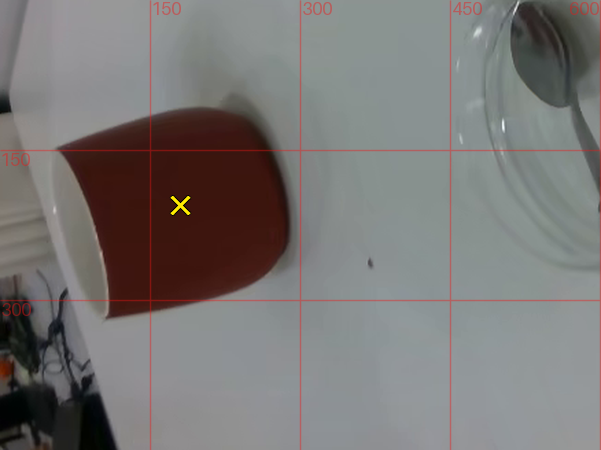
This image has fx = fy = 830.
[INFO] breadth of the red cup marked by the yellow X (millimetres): 111
